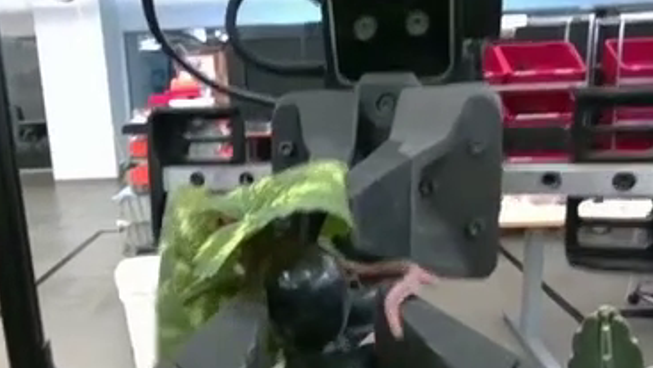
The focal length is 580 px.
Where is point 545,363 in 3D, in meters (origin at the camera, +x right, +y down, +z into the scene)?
(1.059, 0.881, 2.892)

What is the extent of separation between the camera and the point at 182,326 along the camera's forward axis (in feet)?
0.37

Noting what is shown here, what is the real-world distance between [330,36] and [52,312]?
362.3cm

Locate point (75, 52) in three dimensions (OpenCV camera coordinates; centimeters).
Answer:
(-254.0, -133.4, 561.4)

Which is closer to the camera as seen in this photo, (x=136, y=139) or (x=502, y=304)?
(x=136, y=139)

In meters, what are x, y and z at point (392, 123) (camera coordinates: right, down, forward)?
(0.021, -0.019, 0.191)

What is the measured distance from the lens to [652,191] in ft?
0.60

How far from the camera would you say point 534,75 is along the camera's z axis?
480.2 centimetres

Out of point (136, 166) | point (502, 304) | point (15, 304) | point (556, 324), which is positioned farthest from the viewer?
point (502, 304)

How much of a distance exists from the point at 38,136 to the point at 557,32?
5.06 m

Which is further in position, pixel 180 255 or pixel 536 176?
pixel 536 176

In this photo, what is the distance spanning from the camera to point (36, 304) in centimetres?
64.3

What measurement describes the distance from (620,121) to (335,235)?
0.11 metres

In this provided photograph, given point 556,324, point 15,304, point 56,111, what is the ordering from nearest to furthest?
point 15,304 < point 556,324 < point 56,111

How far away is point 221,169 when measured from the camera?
222mm

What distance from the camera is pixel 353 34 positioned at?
214 millimetres

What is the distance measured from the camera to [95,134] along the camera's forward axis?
18.964ft

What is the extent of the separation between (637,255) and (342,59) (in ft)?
0.39

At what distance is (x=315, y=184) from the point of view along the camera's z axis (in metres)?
0.12

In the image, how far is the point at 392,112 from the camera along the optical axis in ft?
0.63

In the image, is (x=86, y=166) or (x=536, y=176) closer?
(x=536, y=176)

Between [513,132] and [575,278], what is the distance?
4.11m

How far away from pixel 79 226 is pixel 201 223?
5.33 m
